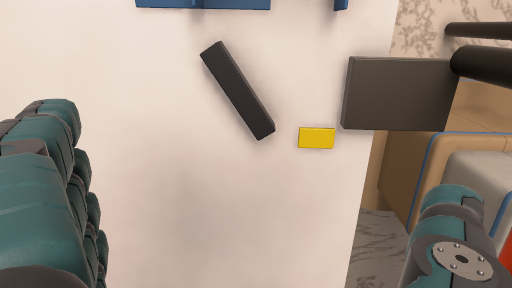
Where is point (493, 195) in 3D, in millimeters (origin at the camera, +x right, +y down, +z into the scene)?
(485, 105, 581)

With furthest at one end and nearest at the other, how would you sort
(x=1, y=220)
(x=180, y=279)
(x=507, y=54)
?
(x=180, y=279), (x=507, y=54), (x=1, y=220)

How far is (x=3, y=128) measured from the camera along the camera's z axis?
10.1cm

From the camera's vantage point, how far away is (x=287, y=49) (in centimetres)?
35.5

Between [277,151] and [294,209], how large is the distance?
10.4cm

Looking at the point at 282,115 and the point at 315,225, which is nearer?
the point at 282,115

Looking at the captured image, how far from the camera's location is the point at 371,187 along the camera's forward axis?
1.08 metres

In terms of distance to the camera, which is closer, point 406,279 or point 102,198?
point 406,279

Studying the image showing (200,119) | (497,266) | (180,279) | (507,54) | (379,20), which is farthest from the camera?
(180,279)

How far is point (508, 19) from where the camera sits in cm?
102.2

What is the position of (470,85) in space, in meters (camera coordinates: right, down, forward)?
(0.694, -0.189, 0.921)

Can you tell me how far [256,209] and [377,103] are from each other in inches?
9.24

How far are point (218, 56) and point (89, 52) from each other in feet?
0.56

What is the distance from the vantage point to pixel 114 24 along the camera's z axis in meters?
0.35

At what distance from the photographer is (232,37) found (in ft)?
1.15

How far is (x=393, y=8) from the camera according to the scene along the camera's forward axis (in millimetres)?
334

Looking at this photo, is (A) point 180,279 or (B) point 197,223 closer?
(B) point 197,223

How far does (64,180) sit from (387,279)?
69.32 inches

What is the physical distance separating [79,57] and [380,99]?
385 mm

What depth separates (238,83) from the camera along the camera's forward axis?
0.34 metres

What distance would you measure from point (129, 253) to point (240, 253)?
0.629 ft

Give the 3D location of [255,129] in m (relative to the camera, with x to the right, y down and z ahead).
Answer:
(-0.001, -0.019, 0.367)

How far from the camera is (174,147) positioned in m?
0.41
